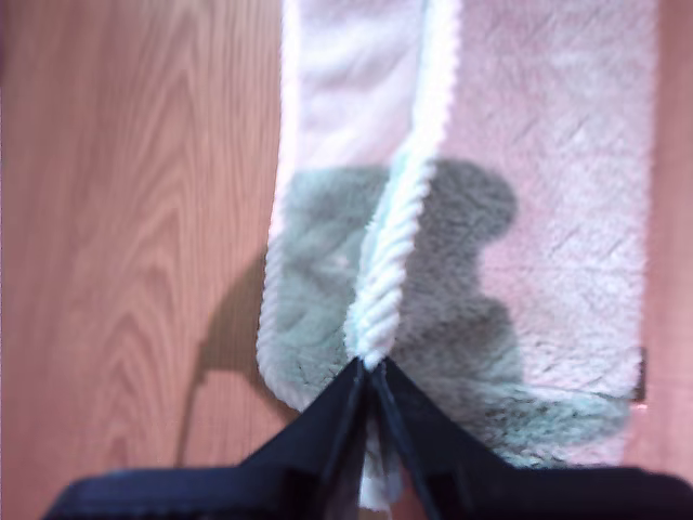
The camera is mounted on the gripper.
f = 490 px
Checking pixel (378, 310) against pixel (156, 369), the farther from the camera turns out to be pixel (156, 369).
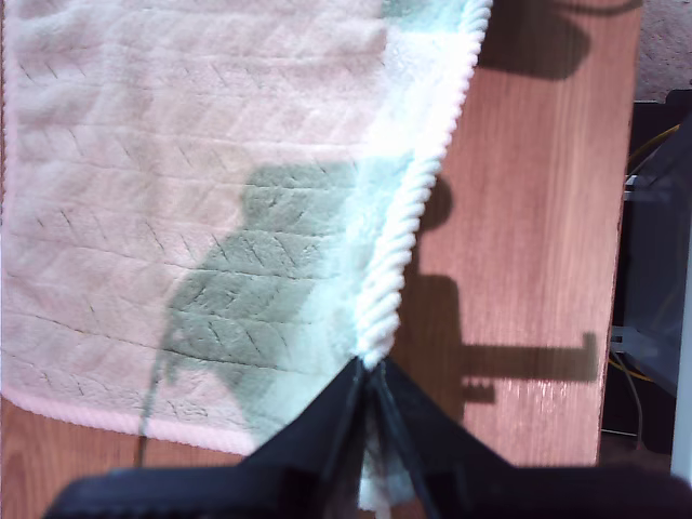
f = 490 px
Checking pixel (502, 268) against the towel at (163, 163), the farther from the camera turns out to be the towel at (163, 163).
